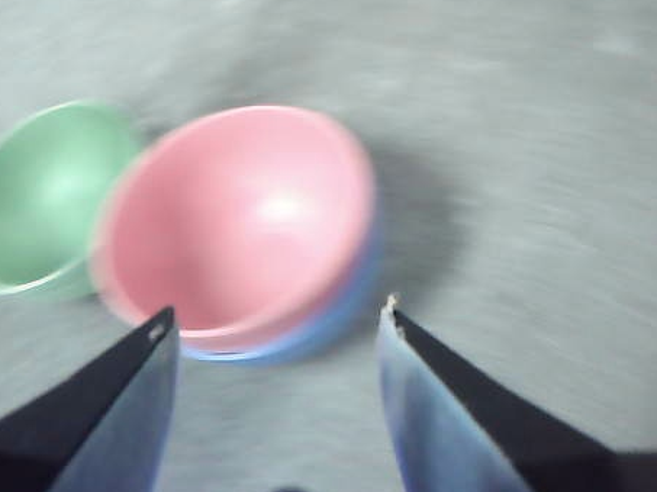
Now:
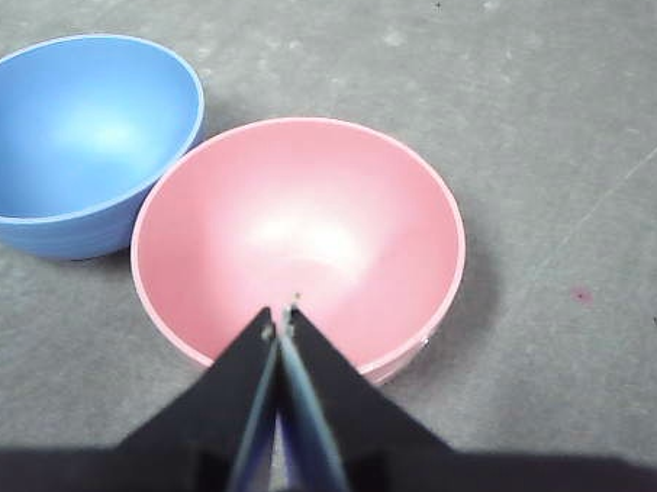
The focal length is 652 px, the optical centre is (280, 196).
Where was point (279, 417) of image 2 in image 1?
on the gripper
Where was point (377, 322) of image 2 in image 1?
hidden
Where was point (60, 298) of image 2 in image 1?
[265, 389]
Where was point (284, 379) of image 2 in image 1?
on the gripper
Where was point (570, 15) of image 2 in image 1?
out of view
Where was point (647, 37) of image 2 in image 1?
out of view
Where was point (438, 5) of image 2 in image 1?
out of view
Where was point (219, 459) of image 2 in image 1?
on the gripper
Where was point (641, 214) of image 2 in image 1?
out of view
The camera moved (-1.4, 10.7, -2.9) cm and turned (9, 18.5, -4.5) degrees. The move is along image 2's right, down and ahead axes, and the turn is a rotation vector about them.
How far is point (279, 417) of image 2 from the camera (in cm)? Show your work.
Same point in image 1: it moves with the camera, so can't triangulate
Estimated depth ≈ 12.0 cm
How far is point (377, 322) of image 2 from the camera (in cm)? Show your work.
Same point in image 1: hidden, so can't triangulate
Estimated depth ≈ 32.5 cm
